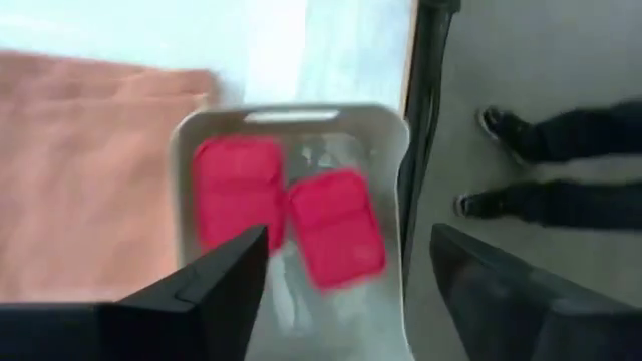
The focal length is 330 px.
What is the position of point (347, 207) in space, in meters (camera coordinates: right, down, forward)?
(0.014, 0.014, 0.188)

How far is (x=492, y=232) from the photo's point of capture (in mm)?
1049

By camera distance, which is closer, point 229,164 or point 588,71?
point 229,164

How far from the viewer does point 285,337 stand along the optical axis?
254 mm

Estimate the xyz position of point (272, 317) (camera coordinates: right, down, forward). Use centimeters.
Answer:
(-4.0, 10.5, 25.4)

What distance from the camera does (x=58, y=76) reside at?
0.777 feet

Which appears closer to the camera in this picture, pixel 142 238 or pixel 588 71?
pixel 142 238

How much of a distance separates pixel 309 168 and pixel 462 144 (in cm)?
90.3

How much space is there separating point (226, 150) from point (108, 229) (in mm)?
130

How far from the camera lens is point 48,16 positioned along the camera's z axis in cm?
23.4

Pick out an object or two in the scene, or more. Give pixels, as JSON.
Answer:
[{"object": "grey tray", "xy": [301, 113]}]

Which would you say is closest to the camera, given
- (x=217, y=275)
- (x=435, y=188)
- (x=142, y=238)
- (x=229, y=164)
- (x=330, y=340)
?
(x=217, y=275)

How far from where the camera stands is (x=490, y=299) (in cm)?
7.5

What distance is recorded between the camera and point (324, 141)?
0.262 metres

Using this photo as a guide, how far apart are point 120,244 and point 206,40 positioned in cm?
16.6

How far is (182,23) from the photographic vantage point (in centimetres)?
24.6

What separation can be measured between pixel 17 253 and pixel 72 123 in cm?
10.2

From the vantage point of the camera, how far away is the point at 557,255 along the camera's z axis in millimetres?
1090
